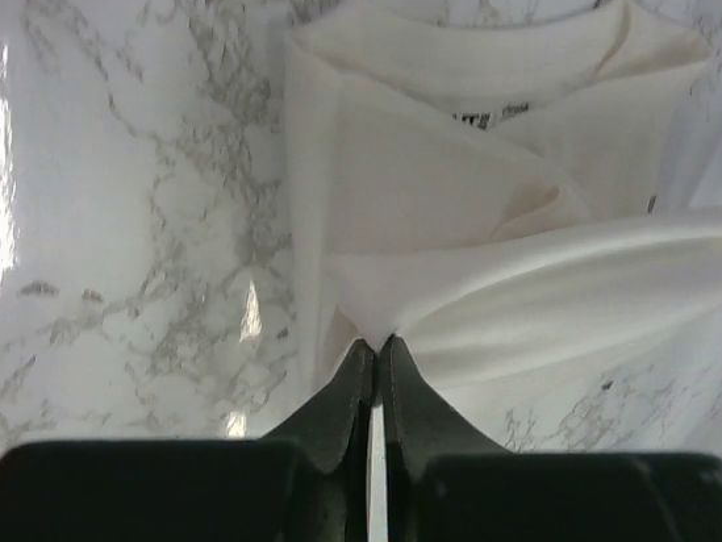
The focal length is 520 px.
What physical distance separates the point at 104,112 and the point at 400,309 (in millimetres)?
139

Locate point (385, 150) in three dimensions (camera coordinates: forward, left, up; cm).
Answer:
(24.8, -1.2, 5.8)

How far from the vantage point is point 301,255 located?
0.847 ft

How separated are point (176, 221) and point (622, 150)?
0.837ft

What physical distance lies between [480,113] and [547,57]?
1.80 inches

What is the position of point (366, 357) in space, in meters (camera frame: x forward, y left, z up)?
(0.123, -0.001, -0.021)

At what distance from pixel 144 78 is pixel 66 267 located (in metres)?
0.085

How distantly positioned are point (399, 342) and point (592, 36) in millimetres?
220

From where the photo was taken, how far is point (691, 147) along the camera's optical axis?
333mm

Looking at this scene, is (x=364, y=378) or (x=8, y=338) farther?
(x=8, y=338)

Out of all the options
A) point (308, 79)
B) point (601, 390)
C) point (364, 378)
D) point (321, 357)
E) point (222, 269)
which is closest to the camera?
point (364, 378)

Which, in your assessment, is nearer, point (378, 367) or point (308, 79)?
point (378, 367)

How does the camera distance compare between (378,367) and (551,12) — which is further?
(551,12)

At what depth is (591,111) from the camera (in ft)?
0.929

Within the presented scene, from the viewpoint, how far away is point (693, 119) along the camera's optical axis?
321 millimetres

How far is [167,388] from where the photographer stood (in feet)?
0.869

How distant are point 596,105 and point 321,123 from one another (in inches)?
6.31

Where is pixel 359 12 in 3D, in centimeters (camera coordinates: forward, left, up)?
(21.7, 0.0, 10.8)

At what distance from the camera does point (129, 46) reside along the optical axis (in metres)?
0.194

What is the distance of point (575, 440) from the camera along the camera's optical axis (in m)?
0.442

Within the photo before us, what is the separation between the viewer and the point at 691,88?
0.307m

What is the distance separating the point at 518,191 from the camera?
283 mm

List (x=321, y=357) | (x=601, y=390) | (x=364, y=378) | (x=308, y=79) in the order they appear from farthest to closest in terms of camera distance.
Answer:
(x=601, y=390), (x=321, y=357), (x=308, y=79), (x=364, y=378)
